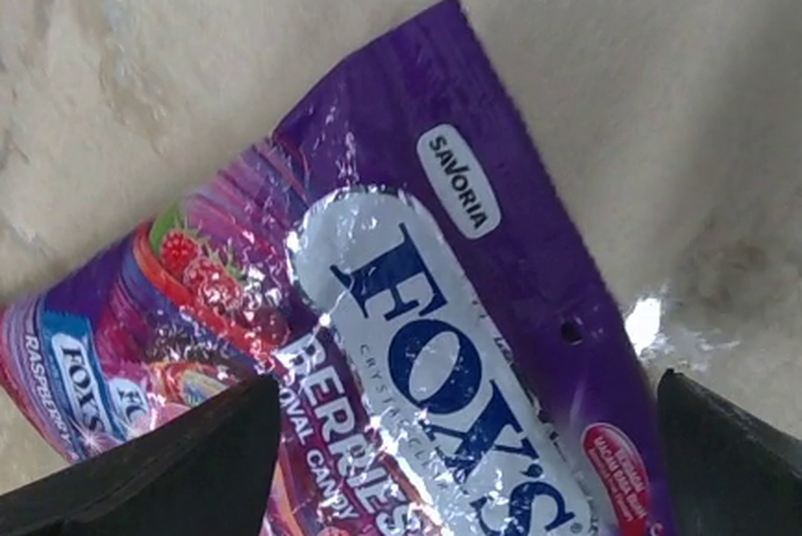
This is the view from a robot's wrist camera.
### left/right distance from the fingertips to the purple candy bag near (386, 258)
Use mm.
Left by 16 mm

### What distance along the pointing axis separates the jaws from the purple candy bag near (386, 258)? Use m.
0.019 m

